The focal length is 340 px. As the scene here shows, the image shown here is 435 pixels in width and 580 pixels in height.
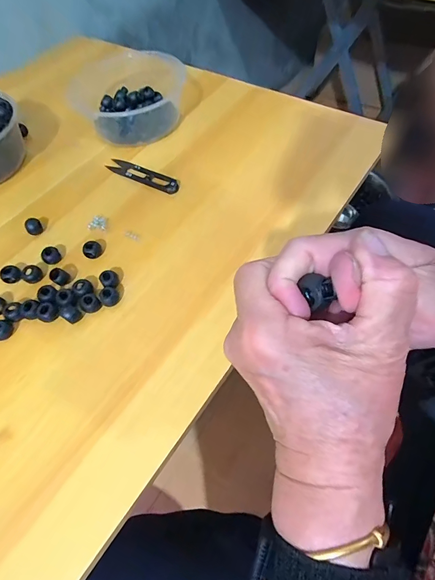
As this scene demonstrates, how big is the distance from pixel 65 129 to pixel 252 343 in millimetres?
450

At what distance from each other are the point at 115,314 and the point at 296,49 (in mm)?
1207

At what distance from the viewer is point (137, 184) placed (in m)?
0.38

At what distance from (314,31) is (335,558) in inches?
51.52

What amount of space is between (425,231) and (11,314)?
0.43 meters

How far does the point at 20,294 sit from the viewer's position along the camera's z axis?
12.40 inches

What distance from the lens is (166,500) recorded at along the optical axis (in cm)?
63.6

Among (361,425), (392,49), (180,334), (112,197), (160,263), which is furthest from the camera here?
(392,49)

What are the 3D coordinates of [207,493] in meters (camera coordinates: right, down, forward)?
(-0.018, 0.375, 0.619)

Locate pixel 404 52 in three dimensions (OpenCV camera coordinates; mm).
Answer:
(534, -677, 958)

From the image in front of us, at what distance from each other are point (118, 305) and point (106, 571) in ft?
0.73

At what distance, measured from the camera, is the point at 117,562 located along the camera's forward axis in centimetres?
28.7

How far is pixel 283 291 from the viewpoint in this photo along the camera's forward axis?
0.15 metres

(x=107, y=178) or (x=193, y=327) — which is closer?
(x=193, y=327)

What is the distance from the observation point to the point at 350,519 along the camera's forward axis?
0.13 meters

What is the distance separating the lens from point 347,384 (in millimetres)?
134

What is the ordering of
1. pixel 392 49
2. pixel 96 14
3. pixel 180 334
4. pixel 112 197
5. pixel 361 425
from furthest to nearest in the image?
pixel 392 49 → pixel 96 14 → pixel 112 197 → pixel 180 334 → pixel 361 425

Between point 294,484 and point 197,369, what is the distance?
140 mm

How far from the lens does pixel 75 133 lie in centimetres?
44.2

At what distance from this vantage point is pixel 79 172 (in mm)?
401

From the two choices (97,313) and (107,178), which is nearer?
(97,313)

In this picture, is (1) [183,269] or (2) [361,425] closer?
(2) [361,425]

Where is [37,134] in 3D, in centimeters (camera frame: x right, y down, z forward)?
(-24.5, -21.1, 45.6)
